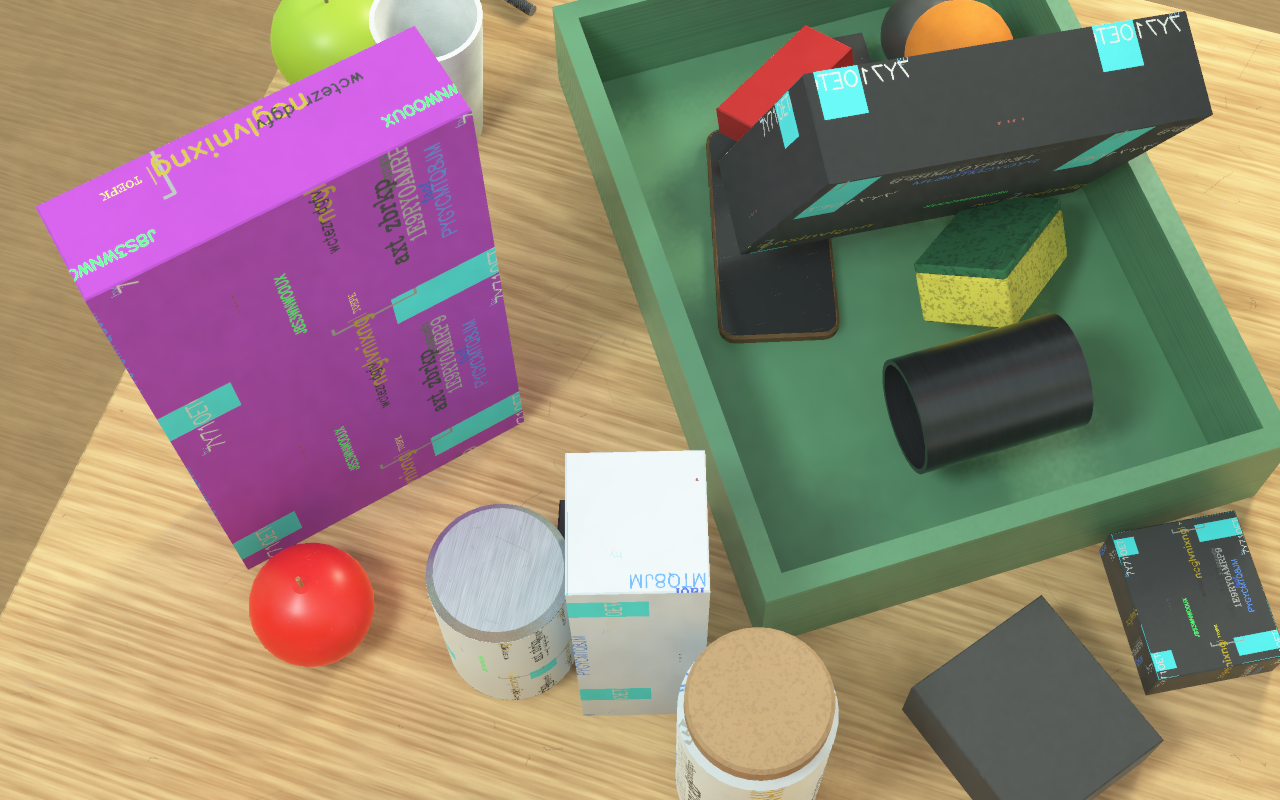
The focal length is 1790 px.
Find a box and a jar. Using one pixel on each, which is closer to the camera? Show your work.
Box: pixel (1191, 602), depth ≈ 97.2 cm
Jar: pixel (755, 719), depth ≈ 82.0 cm
Compare the depths: 82.0 < 97.2
Answer: jar
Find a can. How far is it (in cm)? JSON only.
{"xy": [502, 600], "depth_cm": 89.2}
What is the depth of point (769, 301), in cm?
107.5
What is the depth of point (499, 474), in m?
1.041
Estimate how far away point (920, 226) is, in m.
1.106
